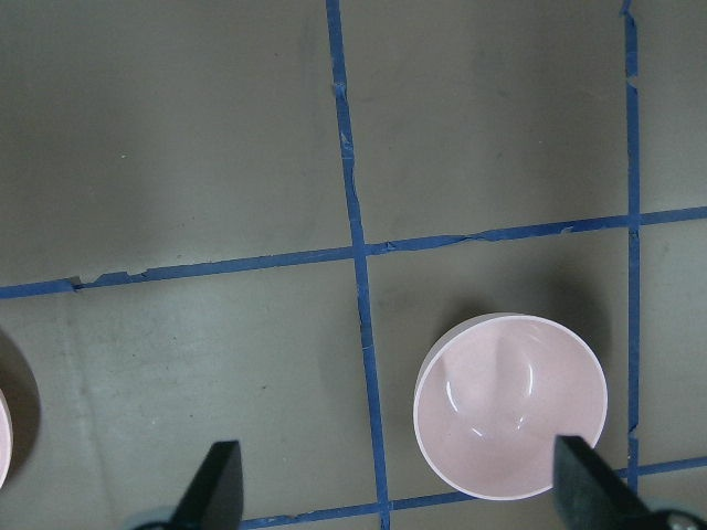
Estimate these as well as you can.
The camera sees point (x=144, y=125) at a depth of 39.5 centimeters.
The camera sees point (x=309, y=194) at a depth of 41.3 centimeters.
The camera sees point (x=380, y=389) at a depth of 44.7 centimeters.
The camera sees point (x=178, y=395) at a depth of 43.6 centimeters.
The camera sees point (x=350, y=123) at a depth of 40.4 centimeters.
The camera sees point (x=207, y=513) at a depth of 11.3 centimeters.
